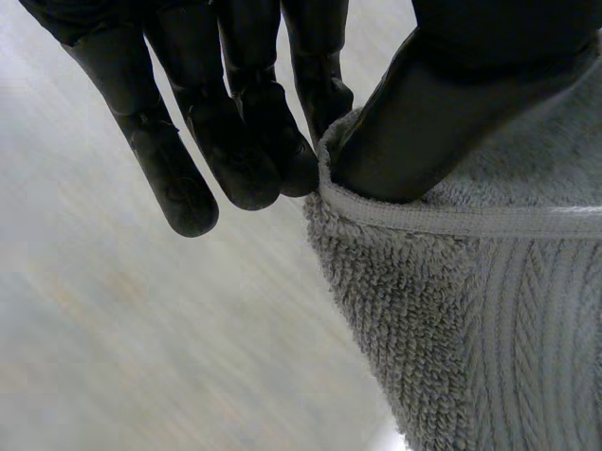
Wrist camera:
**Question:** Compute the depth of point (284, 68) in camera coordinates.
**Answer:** 60.0 cm.

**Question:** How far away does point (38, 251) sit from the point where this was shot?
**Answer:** 43.7 cm.

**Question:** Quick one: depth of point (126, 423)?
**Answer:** 41.8 cm.

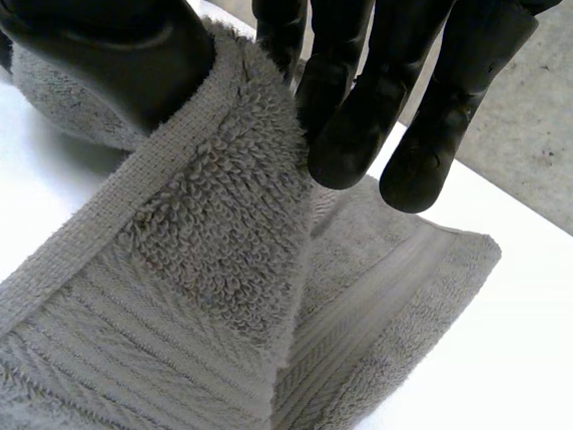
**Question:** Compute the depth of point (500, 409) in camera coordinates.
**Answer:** 29.5 cm.

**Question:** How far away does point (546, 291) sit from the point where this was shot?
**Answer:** 42.3 cm.

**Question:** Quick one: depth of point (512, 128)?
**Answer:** 57.1 cm.

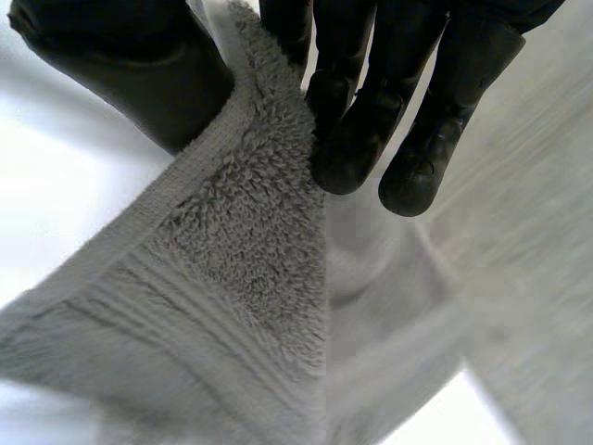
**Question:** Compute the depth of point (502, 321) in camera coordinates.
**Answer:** 54.9 cm.

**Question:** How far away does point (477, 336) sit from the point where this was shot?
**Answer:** 56.9 cm.

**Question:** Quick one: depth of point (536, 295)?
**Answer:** 52.5 cm.

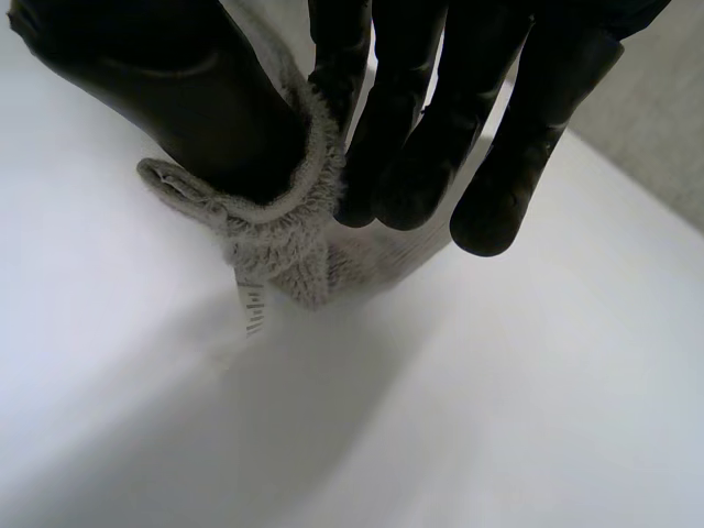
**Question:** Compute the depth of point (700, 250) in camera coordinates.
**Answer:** 53.1 cm.

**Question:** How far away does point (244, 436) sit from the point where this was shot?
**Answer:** 26.6 cm.

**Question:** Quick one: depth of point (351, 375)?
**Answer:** 30.3 cm.

